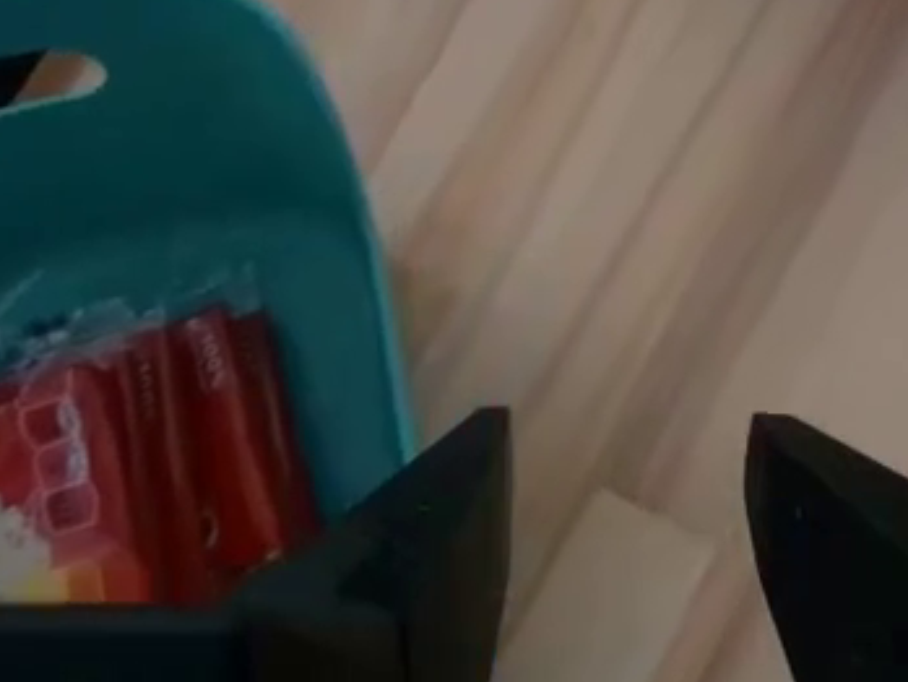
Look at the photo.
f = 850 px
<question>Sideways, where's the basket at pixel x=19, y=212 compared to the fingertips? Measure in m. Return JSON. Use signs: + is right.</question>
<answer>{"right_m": -0.180}</answer>
